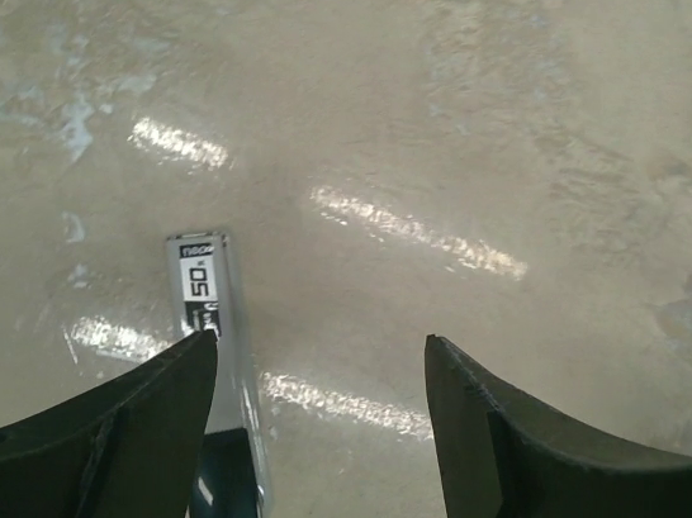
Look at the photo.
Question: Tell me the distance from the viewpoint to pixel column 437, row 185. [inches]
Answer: approximately 10.2 in

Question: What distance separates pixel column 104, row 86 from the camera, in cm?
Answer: approximately 22.6 cm

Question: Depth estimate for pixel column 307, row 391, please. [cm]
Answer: approximately 25.1 cm

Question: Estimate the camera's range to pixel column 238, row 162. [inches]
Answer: approximately 9.4 in

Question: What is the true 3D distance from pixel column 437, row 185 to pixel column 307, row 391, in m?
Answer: approximately 0.126 m

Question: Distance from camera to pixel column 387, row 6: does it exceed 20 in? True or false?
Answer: false

